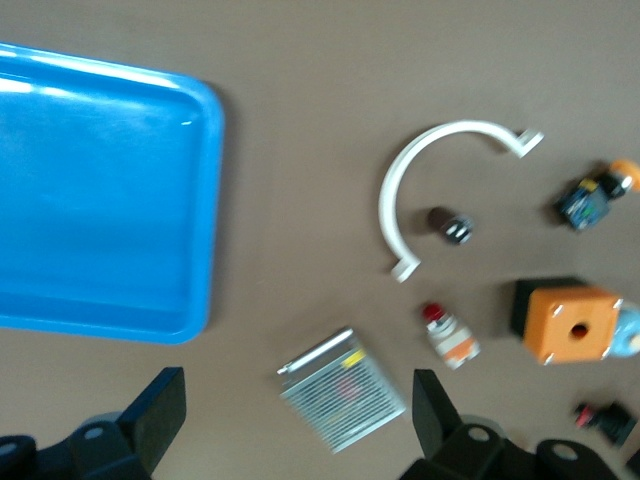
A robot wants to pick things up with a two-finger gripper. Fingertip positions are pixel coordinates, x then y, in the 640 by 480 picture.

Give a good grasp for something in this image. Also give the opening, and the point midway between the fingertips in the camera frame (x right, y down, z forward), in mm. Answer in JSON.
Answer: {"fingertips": [[431, 242], [460, 203]], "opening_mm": 49, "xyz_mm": [126, -22, 398]}

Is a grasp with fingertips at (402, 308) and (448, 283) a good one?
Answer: No

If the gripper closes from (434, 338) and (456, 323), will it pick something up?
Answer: No

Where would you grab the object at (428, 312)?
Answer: [[424, 345], [466, 315]]

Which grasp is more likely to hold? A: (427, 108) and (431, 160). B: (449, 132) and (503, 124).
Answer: A

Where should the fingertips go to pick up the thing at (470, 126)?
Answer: [[393, 143], [415, 163]]

